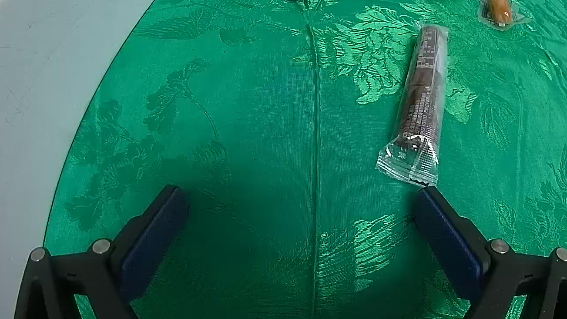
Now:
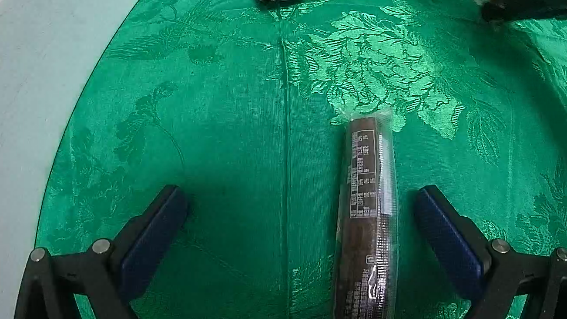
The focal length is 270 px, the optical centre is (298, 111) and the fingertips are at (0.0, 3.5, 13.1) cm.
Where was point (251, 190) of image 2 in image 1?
[282, 159]
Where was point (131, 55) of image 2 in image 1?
[161, 34]
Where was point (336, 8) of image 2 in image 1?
[360, 2]
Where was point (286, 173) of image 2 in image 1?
[316, 144]
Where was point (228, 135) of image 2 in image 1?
[260, 108]
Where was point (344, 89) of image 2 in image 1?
[368, 73]
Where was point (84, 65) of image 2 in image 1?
[113, 40]
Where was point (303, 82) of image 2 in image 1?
[331, 65]
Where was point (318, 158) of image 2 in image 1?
[346, 131]
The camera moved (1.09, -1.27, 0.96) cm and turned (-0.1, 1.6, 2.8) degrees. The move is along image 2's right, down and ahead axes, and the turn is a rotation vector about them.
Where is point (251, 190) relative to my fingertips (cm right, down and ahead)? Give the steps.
Match in image 1: (282, 159)
Lens distortion: too large to triangulate
Depth by eye ≈ 11.5 cm
Right of the camera ≈ -2.1 cm
Down from the camera ≈ 3.5 cm
From the fingertips = (right, down, depth) − fingertips = (-2.1, 3.5, 11.5) − (0.0, 3.5, 13.1) = (-2.1, 0.0, -1.6) cm
Between the fingers? maybe
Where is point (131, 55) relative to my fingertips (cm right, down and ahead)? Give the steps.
Match in image 1: (161, 34)
Lens distortion: too large to triangulate
Depth by eye ≈ 17.2 cm
Right of the camera ≈ -12.7 cm
Down from the camera ≈ -4.3 cm
From the fingertips = (right, down, depth) − fingertips = (-12.7, -4.3, 17.2) − (0.0, 3.5, 13.1) = (-12.7, -7.8, 4.1) cm
Between the fingers? no
